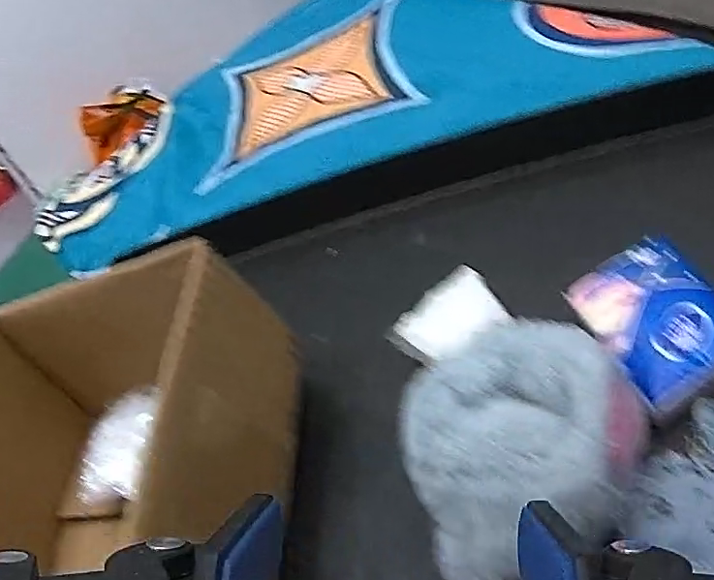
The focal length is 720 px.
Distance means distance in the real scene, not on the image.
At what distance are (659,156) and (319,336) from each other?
0.642ft

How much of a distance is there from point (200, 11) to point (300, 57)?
1059 mm

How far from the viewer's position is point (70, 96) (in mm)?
1458

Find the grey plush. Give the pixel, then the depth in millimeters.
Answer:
[509,427], 214 millimeters

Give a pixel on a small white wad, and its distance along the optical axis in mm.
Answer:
(446, 315), 300 mm

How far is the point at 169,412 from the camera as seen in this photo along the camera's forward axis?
0.25 meters

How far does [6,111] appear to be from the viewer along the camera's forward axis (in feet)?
4.59

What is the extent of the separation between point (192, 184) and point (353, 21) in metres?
0.20

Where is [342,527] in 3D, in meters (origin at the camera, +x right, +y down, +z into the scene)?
(-0.007, 0.098, 0.289)

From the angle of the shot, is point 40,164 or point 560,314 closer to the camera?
point 560,314

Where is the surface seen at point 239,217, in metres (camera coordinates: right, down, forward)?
(-0.070, -0.044, 0.428)

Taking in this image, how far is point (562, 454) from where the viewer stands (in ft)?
0.66

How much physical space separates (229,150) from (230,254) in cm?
14.3

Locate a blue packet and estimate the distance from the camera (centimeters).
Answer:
(668, 330), 25.2 centimeters

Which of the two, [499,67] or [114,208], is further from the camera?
[114,208]

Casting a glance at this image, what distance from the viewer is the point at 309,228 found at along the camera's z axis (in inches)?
16.72

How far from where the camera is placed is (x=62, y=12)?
136.7 cm

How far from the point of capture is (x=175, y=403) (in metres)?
0.25

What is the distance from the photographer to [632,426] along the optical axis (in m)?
0.21

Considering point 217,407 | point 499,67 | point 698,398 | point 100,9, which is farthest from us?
point 100,9
